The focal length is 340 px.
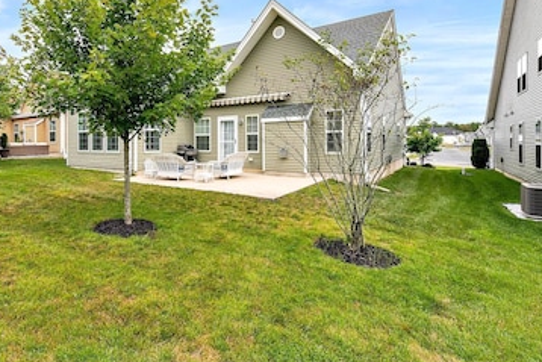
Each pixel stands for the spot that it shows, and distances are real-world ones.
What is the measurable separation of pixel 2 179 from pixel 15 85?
798 centimetres

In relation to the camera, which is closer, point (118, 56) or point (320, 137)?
point (118, 56)

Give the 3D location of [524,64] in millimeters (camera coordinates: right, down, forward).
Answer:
(9116, -4531, 15240)

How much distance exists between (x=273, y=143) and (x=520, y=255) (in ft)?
31.8

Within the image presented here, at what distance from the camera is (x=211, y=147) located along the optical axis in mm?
16137

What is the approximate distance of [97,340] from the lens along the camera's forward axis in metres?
2.86

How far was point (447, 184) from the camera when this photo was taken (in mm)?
14985

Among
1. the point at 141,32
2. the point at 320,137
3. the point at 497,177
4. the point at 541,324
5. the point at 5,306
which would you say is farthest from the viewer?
the point at 497,177

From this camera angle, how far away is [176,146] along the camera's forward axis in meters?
16.3

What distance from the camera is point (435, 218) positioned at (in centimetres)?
863

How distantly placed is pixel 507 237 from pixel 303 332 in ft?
17.9

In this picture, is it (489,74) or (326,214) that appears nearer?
(326,214)

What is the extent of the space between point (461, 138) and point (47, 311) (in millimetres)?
84236

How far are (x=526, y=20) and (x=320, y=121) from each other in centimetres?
803

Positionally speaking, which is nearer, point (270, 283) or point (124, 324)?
point (124, 324)

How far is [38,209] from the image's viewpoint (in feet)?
23.1

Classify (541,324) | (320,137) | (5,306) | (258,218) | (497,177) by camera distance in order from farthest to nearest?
(497,177) > (320,137) > (258,218) > (541,324) > (5,306)

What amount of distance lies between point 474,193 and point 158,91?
10944 millimetres

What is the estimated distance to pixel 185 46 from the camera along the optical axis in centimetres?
583

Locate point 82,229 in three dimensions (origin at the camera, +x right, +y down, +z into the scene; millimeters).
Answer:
(-3557, 905, 5868)

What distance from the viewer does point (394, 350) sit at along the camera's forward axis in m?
3.31

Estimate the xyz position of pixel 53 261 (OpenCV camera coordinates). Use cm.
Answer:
(-309, 114, 437)

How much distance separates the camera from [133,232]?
19.4 ft
